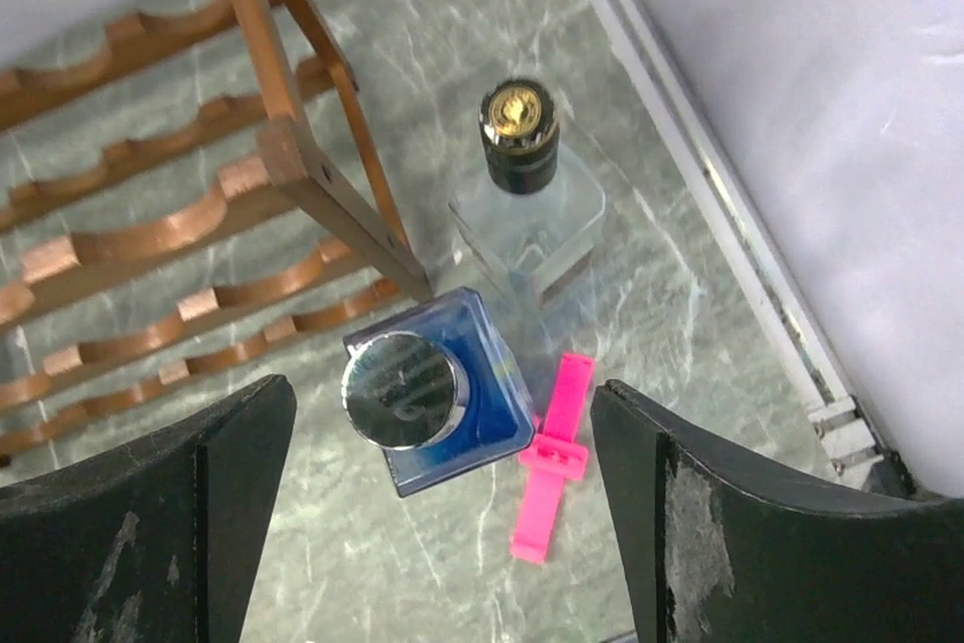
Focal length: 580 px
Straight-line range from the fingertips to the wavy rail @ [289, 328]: 337 millimeters.
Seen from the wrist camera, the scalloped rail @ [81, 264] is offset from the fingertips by 156 millimeters to the left.
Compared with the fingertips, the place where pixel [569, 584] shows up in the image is lower.
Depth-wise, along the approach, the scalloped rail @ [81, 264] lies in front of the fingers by 91 millimeters.
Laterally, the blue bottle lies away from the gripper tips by 2 millimeters to the left.
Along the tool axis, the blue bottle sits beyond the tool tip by 6 millimeters.
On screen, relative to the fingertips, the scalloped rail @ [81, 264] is higher.
